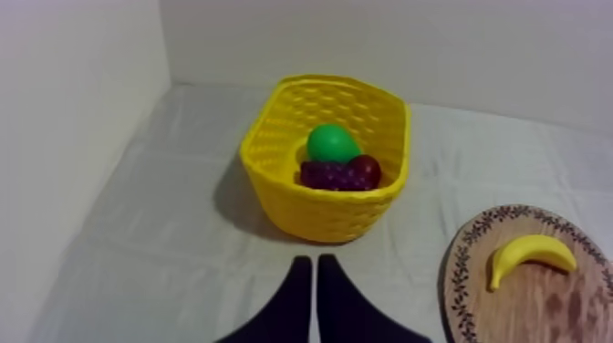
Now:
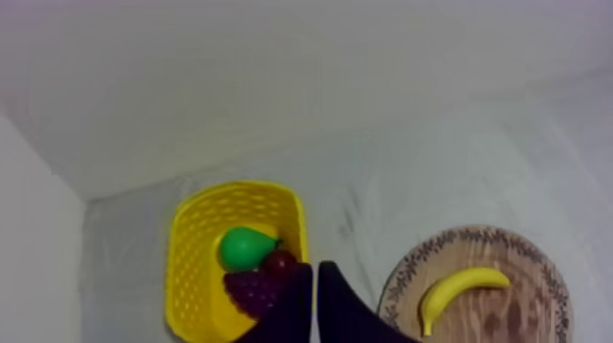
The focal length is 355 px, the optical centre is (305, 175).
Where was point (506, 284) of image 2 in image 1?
[574, 266]
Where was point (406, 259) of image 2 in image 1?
[484, 213]
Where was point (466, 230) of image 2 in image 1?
[540, 212]
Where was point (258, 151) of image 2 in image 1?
hidden
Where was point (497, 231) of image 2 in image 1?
[567, 223]
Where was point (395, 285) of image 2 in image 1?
[470, 231]
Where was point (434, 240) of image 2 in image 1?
[511, 208]
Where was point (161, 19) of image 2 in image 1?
out of view
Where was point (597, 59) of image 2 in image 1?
out of view
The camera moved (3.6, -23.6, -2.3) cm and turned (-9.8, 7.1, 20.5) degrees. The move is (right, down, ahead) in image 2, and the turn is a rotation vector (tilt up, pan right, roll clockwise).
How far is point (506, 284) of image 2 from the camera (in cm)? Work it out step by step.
In image 1: (574, 266)
Lens distortion: too large to triangulate
Estimated depth ≈ 46.0 cm
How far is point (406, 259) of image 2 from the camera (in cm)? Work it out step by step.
In image 1: (484, 213)
Lens distortion: too large to triangulate
Estimated depth ≈ 51.6 cm
